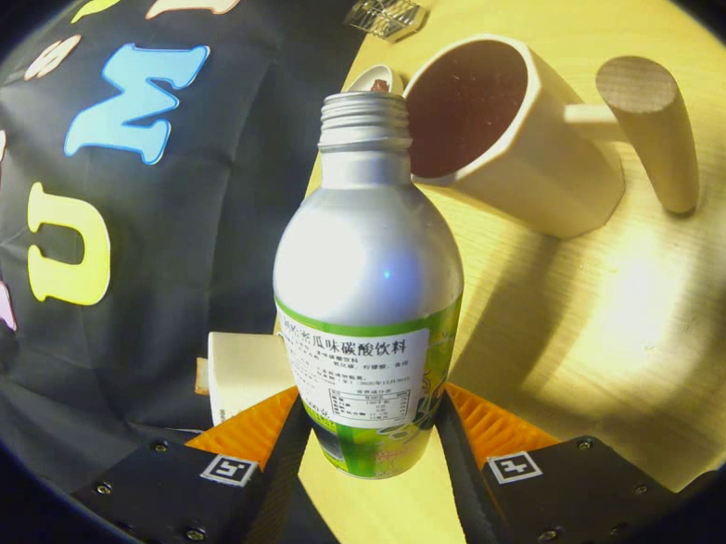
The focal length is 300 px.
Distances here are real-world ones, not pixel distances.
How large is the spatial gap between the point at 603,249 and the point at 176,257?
70.7 cm

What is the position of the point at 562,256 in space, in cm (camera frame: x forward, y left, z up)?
(16.5, -12.7, 1.1)

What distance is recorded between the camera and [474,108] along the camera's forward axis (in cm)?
14.8

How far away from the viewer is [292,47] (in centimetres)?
50.9

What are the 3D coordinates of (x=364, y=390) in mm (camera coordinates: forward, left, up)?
(89, 0, -43)

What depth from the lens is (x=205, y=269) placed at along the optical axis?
614 millimetres

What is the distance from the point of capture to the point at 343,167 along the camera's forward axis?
8.4cm

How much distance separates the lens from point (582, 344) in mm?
147

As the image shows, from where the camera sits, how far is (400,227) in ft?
0.264

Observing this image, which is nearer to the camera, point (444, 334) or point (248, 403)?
point (444, 334)

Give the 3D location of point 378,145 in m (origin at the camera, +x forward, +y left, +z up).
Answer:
(0.080, -0.004, 0.042)

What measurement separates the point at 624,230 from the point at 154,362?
35.41 inches

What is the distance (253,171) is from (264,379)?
18.64 inches

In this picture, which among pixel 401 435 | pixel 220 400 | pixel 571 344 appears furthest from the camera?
pixel 220 400

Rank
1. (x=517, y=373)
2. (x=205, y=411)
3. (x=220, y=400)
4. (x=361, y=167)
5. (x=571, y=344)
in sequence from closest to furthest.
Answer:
(x=361, y=167) < (x=571, y=344) < (x=517, y=373) < (x=220, y=400) < (x=205, y=411)

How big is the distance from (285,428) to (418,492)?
250 mm

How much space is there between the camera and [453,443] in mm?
93

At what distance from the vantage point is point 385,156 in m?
0.082

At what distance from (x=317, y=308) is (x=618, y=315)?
0.169m

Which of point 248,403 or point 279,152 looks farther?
point 279,152

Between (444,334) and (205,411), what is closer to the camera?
(444,334)

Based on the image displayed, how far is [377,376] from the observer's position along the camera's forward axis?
0.086 meters

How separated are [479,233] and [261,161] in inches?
21.11
